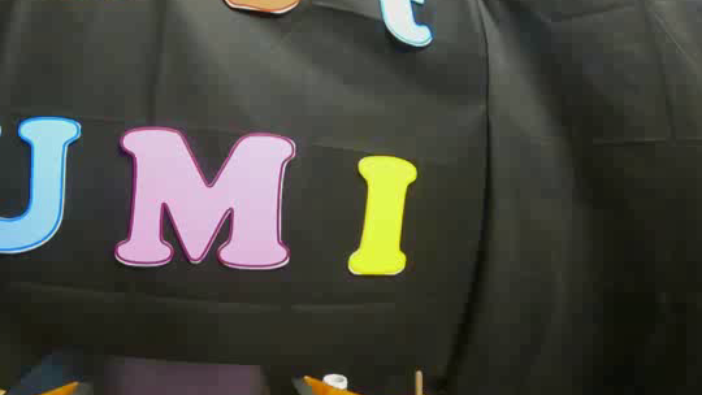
What is the depth value of the spot at (173, 333)? Measure in millimetres. Roughly is fine. Format: JSON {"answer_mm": 778}
How far is the spot at (78, 181) from me, looking through this camera? Measure in millimetres. Roughly is fine. Format: JSON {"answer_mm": 702}
Is the separation between the spot at (225, 147) and the camera under 1300 millimeters? Format: JSON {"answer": true}
Less than 3000 millimeters from the camera: is that where the spot at (471, 51) is? Format: JSON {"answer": true}
